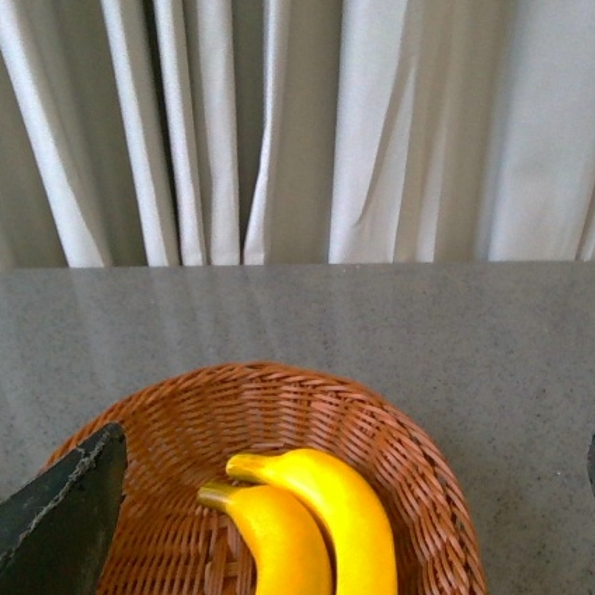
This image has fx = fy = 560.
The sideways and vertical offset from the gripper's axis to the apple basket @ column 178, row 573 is 84 mm to the left and 214 mm down.
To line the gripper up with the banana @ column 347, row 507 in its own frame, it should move 11 mm to the right and 173 mm down.
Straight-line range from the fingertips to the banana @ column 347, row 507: 221 mm.
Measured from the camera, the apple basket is 315 mm away.
